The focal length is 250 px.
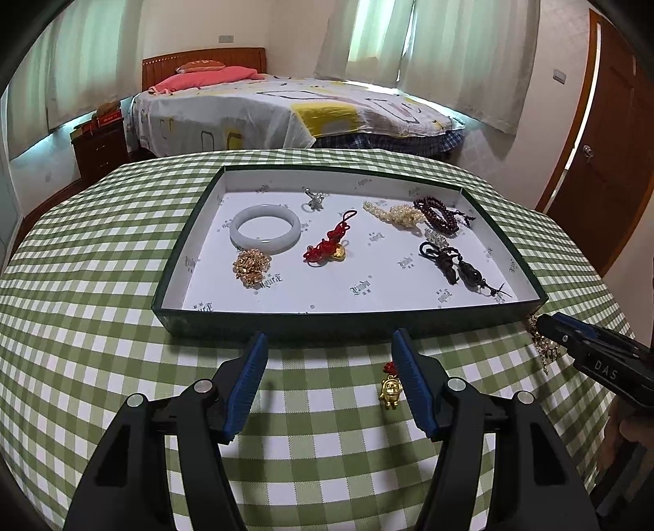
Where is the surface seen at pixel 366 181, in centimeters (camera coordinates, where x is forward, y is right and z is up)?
(30.3, 4.6, 11.8)

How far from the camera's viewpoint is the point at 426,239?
267mm

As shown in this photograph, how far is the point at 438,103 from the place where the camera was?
128.7cm

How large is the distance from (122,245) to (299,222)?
201mm

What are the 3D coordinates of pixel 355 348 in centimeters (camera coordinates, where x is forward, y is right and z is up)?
(16.7, 1.7, -5.1)

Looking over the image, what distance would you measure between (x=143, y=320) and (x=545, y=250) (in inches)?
22.17

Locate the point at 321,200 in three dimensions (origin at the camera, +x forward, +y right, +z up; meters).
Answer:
(0.275, -0.010, 0.082)

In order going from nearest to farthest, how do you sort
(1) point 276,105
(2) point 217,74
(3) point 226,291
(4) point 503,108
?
(3) point 226,291
(1) point 276,105
(4) point 503,108
(2) point 217,74

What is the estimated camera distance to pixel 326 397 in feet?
0.46

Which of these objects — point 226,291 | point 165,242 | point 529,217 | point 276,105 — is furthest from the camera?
point 276,105

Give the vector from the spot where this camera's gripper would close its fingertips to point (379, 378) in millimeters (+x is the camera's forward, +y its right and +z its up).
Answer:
(22, 33, -34)

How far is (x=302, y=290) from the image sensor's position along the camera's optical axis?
19.4 cm

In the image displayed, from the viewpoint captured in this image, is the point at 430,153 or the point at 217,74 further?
the point at 217,74

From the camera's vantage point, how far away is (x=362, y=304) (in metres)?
0.19

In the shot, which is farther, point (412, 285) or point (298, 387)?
point (412, 285)

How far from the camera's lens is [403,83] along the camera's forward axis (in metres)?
1.37

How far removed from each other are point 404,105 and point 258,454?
1447 mm

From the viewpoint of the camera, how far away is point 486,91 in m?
1.04

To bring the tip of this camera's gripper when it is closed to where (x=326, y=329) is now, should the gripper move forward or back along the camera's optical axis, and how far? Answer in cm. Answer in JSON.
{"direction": "forward", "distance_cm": 1.9}

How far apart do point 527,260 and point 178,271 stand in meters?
0.42

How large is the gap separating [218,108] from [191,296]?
710 mm

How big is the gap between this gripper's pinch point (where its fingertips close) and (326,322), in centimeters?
1.5

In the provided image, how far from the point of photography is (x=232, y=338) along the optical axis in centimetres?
15.1

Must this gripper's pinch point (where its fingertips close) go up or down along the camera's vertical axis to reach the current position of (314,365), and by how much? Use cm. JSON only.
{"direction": "down", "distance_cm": 2.5}

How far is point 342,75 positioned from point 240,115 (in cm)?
157.6

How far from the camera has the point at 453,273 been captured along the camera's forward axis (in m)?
0.22
